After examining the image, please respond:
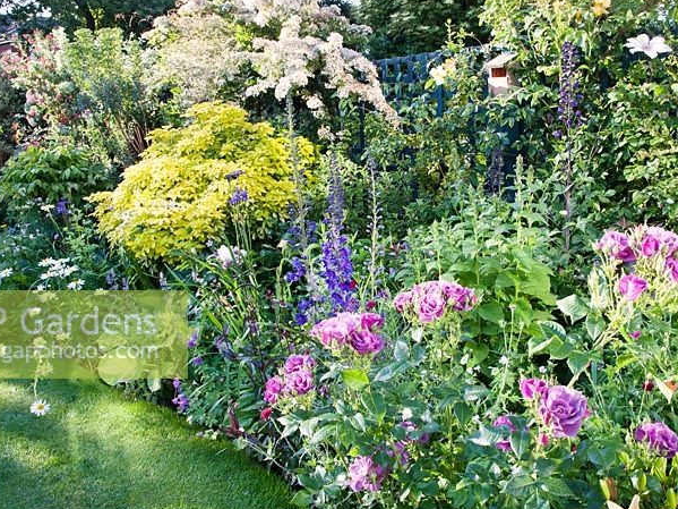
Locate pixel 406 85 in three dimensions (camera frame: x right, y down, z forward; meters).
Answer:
(0.54, -1.33, 5.12)

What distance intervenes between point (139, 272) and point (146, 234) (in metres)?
0.32

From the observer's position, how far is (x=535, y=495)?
1244 mm

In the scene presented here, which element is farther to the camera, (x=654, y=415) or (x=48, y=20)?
(x=48, y=20)

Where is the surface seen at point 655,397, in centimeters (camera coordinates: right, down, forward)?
(99, 45, 197)

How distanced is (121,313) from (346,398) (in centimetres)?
204

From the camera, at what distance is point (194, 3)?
251 inches

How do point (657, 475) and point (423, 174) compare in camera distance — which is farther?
point (423, 174)

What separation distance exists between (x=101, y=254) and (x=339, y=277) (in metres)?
2.12

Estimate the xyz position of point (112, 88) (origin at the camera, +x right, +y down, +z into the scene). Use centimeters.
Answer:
(-188, -137, 552)

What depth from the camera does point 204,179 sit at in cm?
400

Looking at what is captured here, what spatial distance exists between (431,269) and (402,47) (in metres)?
9.39

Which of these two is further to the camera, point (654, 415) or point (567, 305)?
point (654, 415)

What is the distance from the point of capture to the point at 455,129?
4178 mm

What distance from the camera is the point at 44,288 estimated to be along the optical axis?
3.83 metres

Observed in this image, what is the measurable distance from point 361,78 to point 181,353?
10.3 feet

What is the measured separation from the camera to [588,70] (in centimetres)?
373

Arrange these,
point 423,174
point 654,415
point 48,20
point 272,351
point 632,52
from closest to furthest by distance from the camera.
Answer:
1. point 654,415
2. point 272,351
3. point 632,52
4. point 423,174
5. point 48,20

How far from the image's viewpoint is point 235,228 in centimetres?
384

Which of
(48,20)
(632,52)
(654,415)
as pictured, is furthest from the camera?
(48,20)

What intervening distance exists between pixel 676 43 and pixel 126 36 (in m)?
21.0

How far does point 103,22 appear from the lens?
21964mm

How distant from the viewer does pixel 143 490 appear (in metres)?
2.58
